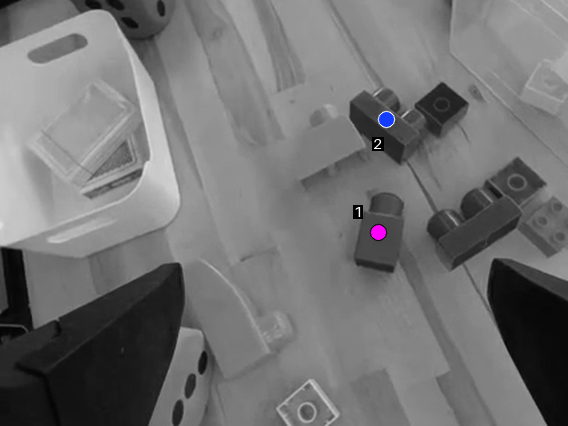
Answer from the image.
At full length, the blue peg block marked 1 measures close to 6.2 centimeters.
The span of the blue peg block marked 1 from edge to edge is 3.5 centimeters.
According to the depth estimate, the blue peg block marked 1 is 32.8 centimeters from the camera.
